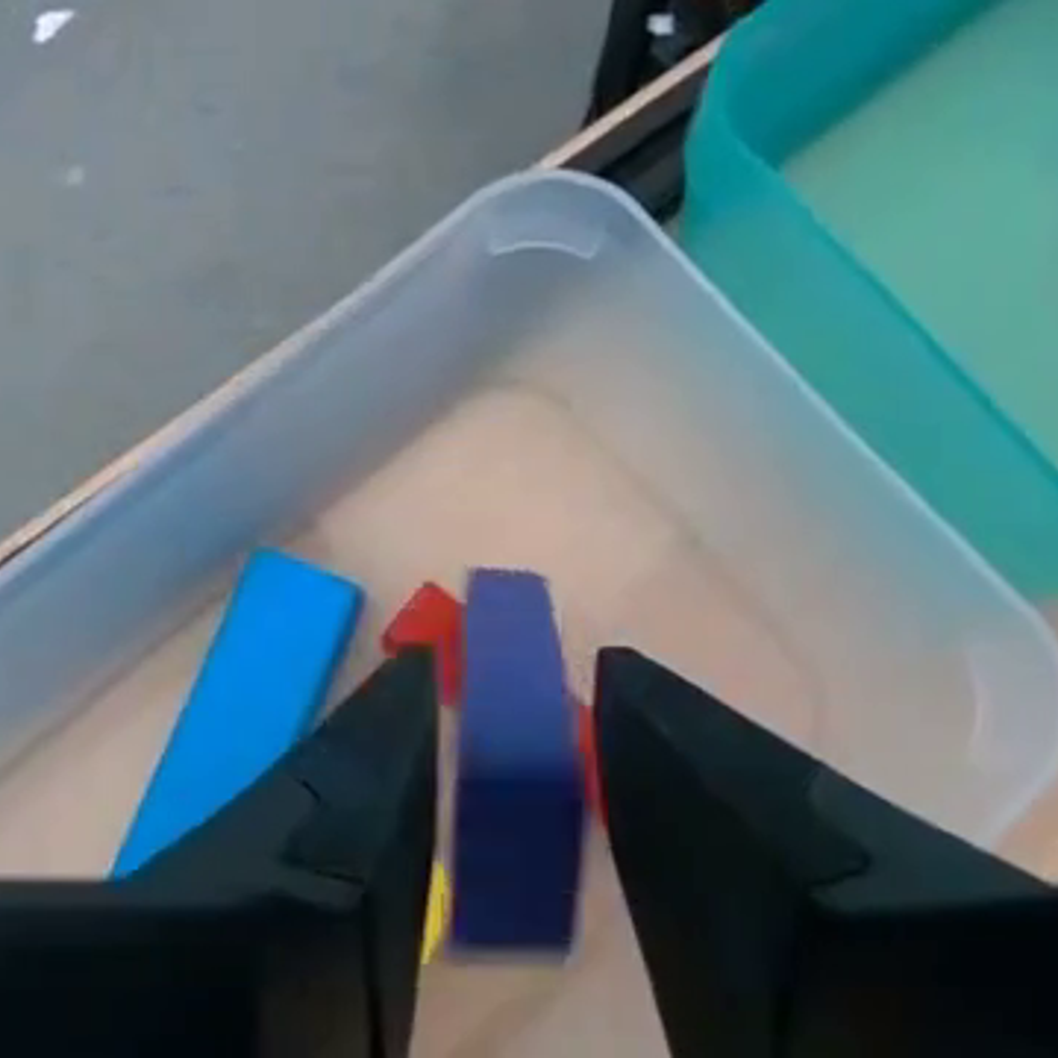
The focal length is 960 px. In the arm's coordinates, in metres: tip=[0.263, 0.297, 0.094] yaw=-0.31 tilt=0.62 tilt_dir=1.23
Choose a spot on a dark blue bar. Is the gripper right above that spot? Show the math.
Dark blue bar: at (506, 747)
Spot straight below the gripper: (516, 704)
Offset right in the image ≈ -0.004 m
Offset up in the image ≈ -0.007 m
Image right, in the arm's axes = (cos(yaw), sin(yaw)) = (cos(-0.31), sin(-0.31)) = (0.952, -0.305)
Image up, in the arm's axes = (-sin(yaw), cos(yaw)) = (0.305, 0.952)
Move = offset right · image right + offset up · image up = -0.004 · (0.952, -0.305) + (-0.007) · (0.305, 0.952) = (-0.006, -0.005) m
Target = tip + move = (0.263, 0.297) + (-0.006, -0.005) = (0.257, 0.292) m
Length of the move = √((-0.006)² + (-0.005)²) = 0.008 m
Lined up (within 0.02 m)? 0.008 < 0.02, so yes
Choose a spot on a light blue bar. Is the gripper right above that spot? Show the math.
Light blue bar: at (239, 706)
Spot straight below the gripper: (516, 704)
Offset right in the image ≈ -0.047 m
Offset up in the image ≈ 0.008 m
Image right, in the arm's axes = (cos(yaw), sin(yaw)) = (cos(-0.31), sin(-0.31)) = (0.952, -0.305)
Image up, in the arm's axes = (-sin(yaw), cos(yaw)) = (0.305, 0.952)
Move = offset right · image right + offset up · image up = -0.047 · (0.952, -0.305) + 0.008 · (0.305, 0.952) = (-0.042, 0.022) m
Target = tip + move = (0.263, 0.297) + (-0.042, 0.022) = (0.221, 0.319) m
Length of the move = √((-0.042)² + 0.022²) = 0.047 m
Lined up (within 0.02 m)? 0.047 ≥ 0.02, so no
